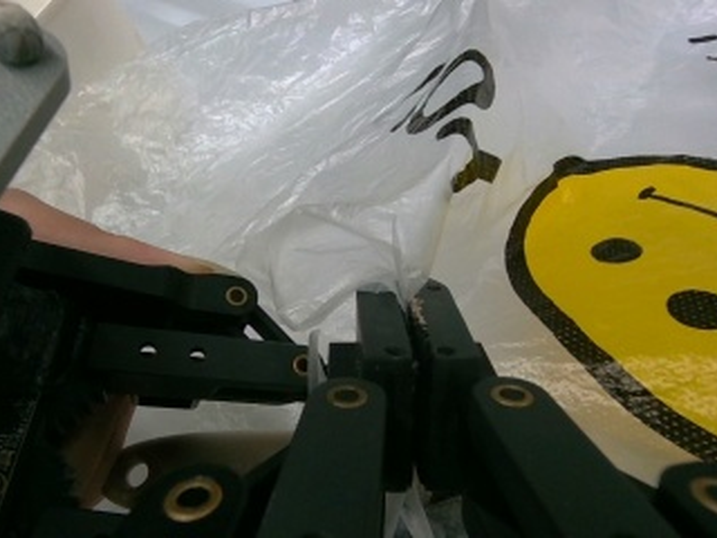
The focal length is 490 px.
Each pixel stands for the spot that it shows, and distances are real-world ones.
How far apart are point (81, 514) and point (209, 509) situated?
1.9 cm

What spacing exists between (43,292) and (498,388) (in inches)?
3.04

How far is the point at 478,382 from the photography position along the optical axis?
0.09m

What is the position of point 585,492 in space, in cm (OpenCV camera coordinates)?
(2.9, 2.9, 6.3)

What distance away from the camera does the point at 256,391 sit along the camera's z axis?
108 mm

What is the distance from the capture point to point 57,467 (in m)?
0.07

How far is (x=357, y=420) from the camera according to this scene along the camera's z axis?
8.0 cm

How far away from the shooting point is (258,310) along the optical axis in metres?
0.12

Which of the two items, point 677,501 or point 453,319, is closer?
point 677,501

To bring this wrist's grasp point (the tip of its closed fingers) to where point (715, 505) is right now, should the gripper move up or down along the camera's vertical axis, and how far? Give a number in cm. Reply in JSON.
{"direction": "down", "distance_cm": 2.2}

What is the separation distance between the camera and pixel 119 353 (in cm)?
8.0

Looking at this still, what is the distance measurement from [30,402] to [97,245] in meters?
0.03

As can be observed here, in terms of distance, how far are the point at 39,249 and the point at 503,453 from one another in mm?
79

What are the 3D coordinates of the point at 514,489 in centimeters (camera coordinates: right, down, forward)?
(2.2, 3.1, 6.9)

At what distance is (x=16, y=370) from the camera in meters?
0.07

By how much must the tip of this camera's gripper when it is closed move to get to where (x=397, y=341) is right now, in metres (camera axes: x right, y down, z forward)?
(0.001, 0.007, -0.011)

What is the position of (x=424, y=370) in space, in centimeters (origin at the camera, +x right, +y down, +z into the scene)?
(1.3, 2.1, 9.9)

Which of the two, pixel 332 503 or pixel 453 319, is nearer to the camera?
pixel 332 503

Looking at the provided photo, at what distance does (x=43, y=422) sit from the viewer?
71 millimetres

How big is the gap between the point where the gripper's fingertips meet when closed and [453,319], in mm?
15

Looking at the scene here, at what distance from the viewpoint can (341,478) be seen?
67 millimetres

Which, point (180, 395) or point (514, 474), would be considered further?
point (180, 395)

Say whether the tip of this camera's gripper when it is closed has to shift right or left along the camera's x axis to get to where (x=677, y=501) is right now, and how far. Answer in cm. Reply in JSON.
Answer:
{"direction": "right", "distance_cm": 3.5}

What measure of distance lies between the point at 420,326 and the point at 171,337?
0.05 meters

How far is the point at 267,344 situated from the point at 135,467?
0.180 feet
